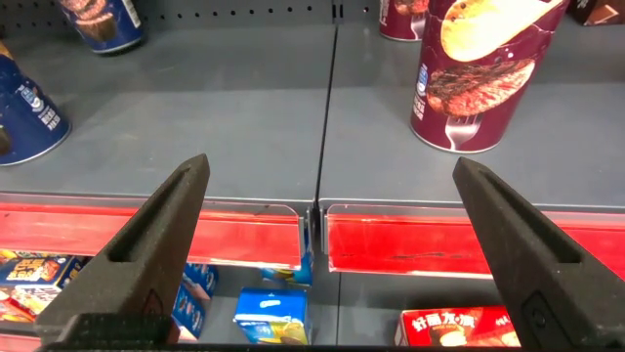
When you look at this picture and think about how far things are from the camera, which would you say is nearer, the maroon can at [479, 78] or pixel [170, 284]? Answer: pixel [170, 284]
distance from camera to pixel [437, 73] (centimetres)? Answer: 19.4 cm
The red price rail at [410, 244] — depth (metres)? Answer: 0.196 m
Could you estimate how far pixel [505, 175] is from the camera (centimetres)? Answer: 20.5 cm
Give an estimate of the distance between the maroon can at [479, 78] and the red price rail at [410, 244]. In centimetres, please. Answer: 10.5 cm
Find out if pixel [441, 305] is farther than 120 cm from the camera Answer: nope
